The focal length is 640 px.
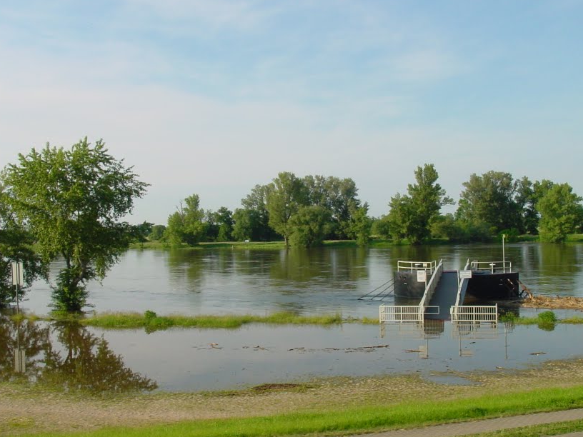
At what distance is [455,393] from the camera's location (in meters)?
18.2

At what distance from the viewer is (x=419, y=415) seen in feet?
44.2

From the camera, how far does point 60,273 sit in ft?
126

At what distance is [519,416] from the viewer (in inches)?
516

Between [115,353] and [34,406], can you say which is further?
[115,353]

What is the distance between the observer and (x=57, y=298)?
38.2 meters

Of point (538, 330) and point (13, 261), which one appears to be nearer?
point (538, 330)

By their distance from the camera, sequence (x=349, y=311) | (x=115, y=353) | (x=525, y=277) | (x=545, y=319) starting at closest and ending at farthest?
(x=115, y=353) < (x=545, y=319) < (x=349, y=311) < (x=525, y=277)

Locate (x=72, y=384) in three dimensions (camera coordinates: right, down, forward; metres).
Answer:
(-7.31, 5.54, 21.52)

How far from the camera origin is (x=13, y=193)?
121 feet

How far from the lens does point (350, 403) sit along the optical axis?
56.7ft

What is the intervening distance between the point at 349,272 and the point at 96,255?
120 ft

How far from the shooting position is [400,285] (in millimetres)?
44965

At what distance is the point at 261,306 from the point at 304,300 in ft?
13.2

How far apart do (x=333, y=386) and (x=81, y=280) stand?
23586 mm

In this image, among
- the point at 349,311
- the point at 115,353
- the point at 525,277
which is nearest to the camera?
the point at 115,353

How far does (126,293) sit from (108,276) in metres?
19.0

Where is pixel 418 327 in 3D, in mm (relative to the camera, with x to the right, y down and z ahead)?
(6183, 5308, 31467)

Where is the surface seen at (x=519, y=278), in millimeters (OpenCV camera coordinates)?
(20324, 5368, 57388)

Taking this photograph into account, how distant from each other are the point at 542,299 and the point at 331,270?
105 ft

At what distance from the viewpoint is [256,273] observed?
69062 millimetres

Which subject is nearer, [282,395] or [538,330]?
[282,395]

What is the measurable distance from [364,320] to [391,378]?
13.1 m
